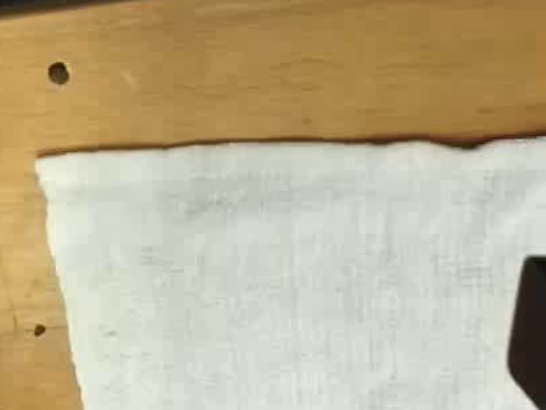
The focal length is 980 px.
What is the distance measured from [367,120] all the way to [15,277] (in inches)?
6.50

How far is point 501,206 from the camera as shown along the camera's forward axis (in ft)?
1.394

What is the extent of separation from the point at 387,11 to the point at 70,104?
0.129 metres

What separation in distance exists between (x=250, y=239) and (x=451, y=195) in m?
0.083

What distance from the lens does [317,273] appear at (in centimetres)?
43.3

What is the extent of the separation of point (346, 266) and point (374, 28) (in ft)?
0.339

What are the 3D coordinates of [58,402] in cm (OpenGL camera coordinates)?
(-10.0, -9.3, -45.5)

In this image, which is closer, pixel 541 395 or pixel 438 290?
pixel 541 395

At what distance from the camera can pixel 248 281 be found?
1.419 ft

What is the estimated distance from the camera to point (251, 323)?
442 mm

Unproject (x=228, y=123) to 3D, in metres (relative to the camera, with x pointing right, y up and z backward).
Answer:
(-0.018, 0.033, -0.402)

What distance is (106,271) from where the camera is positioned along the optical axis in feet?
1.397

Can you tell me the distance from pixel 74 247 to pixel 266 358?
0.328 ft

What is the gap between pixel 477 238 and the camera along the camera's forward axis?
43.0 centimetres

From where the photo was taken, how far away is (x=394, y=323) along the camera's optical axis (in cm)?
44.6

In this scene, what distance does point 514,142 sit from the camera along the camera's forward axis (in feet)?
1.357

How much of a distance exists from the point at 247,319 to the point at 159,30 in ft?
0.449

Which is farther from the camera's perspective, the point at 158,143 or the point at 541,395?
the point at 158,143

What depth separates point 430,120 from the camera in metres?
0.409

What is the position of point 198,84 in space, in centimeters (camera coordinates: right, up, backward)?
(-3.0, 4.8, -39.3)
